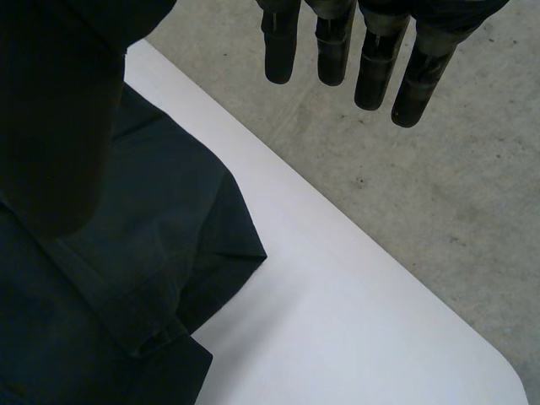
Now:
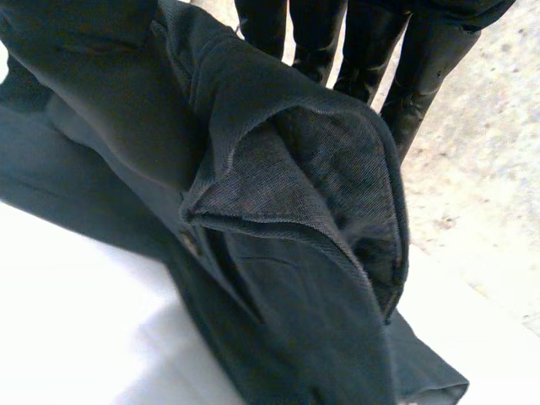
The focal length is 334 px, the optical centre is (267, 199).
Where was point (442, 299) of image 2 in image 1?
[337, 247]
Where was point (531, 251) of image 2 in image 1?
[423, 210]
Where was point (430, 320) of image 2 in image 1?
[315, 262]
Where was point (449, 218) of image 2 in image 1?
[361, 179]
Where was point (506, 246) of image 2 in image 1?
[404, 206]
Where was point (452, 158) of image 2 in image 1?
[368, 125]
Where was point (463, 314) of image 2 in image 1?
[353, 260]
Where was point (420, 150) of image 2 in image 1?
[342, 116]
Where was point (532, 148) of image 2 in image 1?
[432, 121]
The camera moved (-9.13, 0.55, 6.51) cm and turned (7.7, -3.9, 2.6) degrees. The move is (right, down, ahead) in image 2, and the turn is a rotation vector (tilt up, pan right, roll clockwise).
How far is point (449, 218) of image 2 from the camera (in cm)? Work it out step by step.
Match in image 1: (361, 179)
Lens distortion: small
With the camera's turn undone = (361, 179) rotated by (-7.7, 3.9, -2.6) degrees = (386, 219)
Shift in x = 386 - 449 = -63 px
Pixels from centre = 386 - 267 = 119 px
Depth = (focal length × move right - pixels from centre × move ahead) / shift = (334 × (-9.13) - 119 × 6.51) / (-63) = (-3049.42 - 774.69) / (-63) = -3824.11 / (-63) = 60.7 cm
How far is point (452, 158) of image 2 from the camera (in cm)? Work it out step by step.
Match in image 1: (368, 125)
Lens distortion: small
With the camera's turn undone = (368, 125) rotated by (-7.7, 3.9, -2.6) degrees = (388, 165)
Shift in x = 388 - 452 = -64 px
Pixels from centre = 388 - 267 = 121 px
Depth = (focal length × move right - pixels from centre × move ahead) / shift = (334 × (-9.13) - 121 × 6.51) / (-64) = (-3049.42 - 787.71) / (-64) = -3837.13 / (-64) = 60.0 cm
